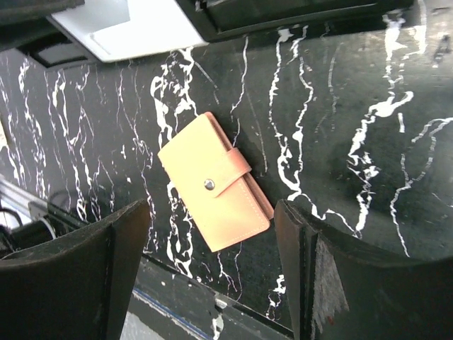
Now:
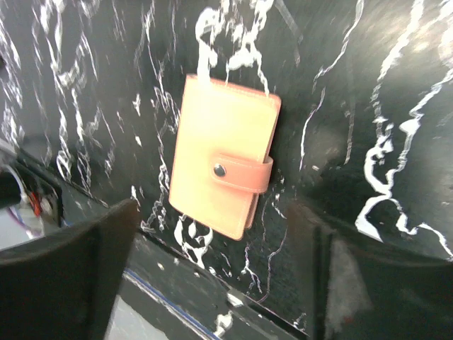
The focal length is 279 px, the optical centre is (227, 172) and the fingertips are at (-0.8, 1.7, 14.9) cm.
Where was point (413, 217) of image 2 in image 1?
[320, 205]
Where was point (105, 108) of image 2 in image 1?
[103, 159]
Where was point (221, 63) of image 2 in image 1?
[171, 113]
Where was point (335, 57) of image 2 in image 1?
[239, 96]
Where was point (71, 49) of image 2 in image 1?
[75, 119]
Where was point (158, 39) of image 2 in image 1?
[129, 102]
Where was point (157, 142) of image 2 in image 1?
[142, 180]
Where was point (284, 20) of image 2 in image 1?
[203, 76]
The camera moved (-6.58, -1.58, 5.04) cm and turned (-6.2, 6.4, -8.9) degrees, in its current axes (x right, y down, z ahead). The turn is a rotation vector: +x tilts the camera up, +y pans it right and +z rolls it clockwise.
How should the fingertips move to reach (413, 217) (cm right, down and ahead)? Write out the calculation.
In image 1: (320, 205)
Lens distortion: small
Without the rotation = (320, 205) rotated by (6.2, -6.4, 8.9) degrees = (282, 185)
Parallax in x = 282 − 413 = -131 px
Pixels from centre = 282 − 227 = 55 px
Depth = (focal length × move right − pixels from centre × move ahead) ÷ parallax = (279 × (-6.58) − 55 × 5.04) ÷ (-131) = (-1835.82 − 277.2) ÷ (-131) = -2113.02 ÷ (-131) = 16.1 cm
Right of the camera = (x − centre x) × depth ÷ focal length = (413 − 227) × 16.1 ÷ 279 = 10.7 cm
Down from the camera = (y − centre y) × depth ÷ focal length = (217 − 172) × 16.1 ÷ 279 = 2.6 cm
From the fingertips = (right, down, depth) − fingertips = (10.7, 2.6, 16.1) − (-0.8, 1.7, 14.9) = (11.5, 0.9, 1.2) cm
Would the fingertips close on that exact spot? no
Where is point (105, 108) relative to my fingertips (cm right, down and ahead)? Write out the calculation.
In image 1: (103, 159)
Lens distortion: small
Without the rotation = (103, 159) rotated by (6.2, -6.4, 8.9) degrees = (68, 104)
Parallax in x = 68 − 105 = -37 px
Pixels from centre = 68 − 227 = -159 px
Depth = (focal length × move right − pixels from centre × move ahead) ÷ parallax = (279 × (-6.58) − (-159) × 5.04) ÷ (-37) = (-1835.82 − (-801.36)) ÷ (-37) = -1034.46 ÷ (-37) = 28.0 cm
Right of the camera ≈ -12.4 cm
Down from the camera ≈ -6.6 cm
From the fingertips = (right, down, depth) − fingertips = (-12.4, -6.6, 28.0) − (-0.8, 1.7, 14.9) = (-11.6, -8.3, 13.1) cm
Would the fingertips close on that exact spot? no
